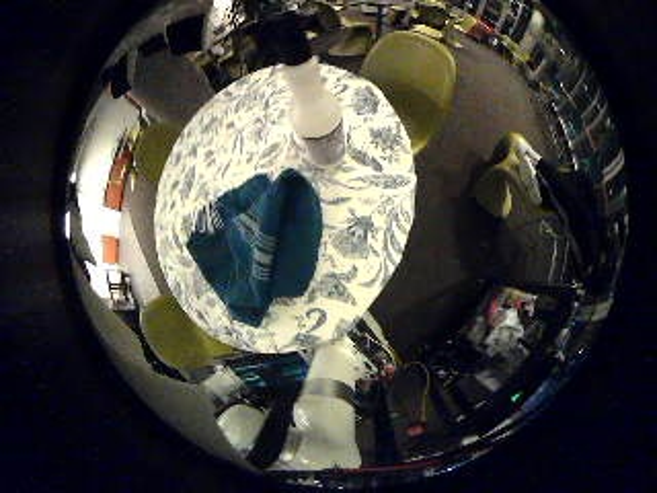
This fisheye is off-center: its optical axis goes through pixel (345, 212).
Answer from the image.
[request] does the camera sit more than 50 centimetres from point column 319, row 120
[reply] No.
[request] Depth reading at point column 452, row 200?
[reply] Roughly 114.2 centimetres.
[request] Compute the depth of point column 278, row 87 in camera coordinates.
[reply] Roughly 40.2 centimetres.
